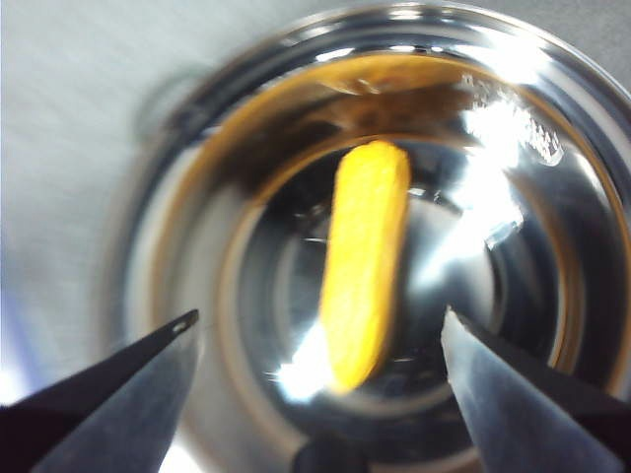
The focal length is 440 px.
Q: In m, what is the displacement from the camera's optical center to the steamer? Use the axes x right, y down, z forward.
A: (0.108, -0.044, 0.186)
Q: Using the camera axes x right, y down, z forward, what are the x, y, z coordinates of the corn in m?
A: (0.022, 0.011, 0.224)
